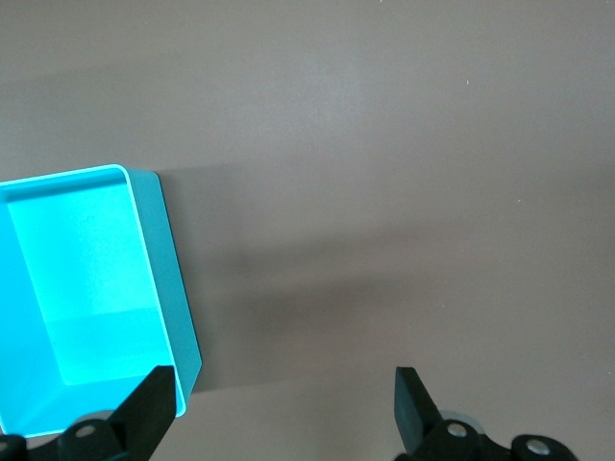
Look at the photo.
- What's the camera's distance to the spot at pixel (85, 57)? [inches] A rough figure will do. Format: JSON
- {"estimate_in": 19}
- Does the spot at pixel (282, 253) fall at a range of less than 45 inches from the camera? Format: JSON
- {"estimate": true}
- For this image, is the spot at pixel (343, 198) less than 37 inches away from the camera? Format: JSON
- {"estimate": true}
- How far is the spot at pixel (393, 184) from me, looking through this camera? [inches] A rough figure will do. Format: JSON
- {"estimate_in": 20}
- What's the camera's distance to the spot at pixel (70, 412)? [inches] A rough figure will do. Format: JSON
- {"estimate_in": 20}
